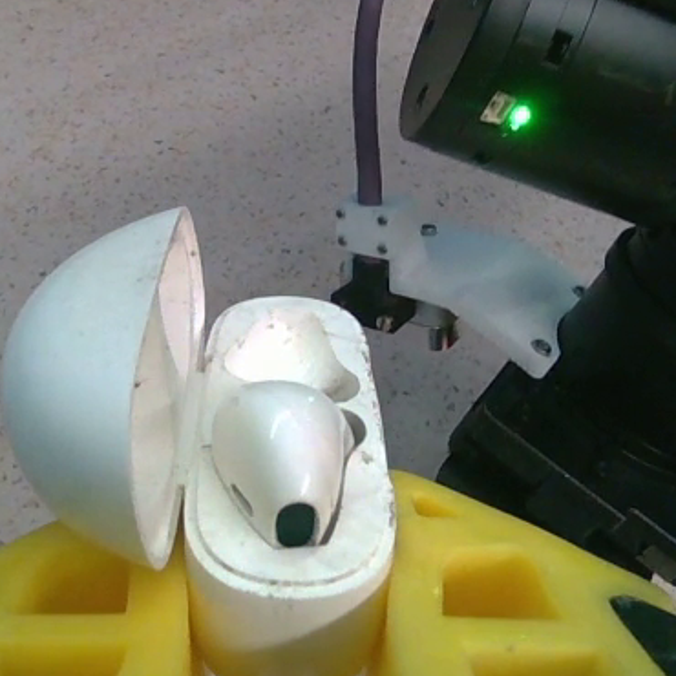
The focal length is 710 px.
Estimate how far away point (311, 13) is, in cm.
51.5
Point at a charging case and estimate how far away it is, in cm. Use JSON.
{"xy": [117, 384], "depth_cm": 6.3}
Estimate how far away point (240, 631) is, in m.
0.063
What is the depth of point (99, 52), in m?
0.462
